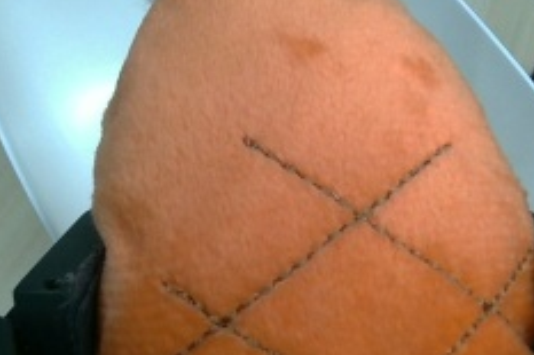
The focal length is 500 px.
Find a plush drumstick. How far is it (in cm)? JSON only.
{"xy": [315, 234], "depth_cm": 6.4}
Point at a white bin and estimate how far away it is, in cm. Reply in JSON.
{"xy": [26, 72], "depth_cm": 29.0}
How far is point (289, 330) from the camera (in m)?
0.063
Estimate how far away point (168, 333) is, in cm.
6.4
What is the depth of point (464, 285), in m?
0.066
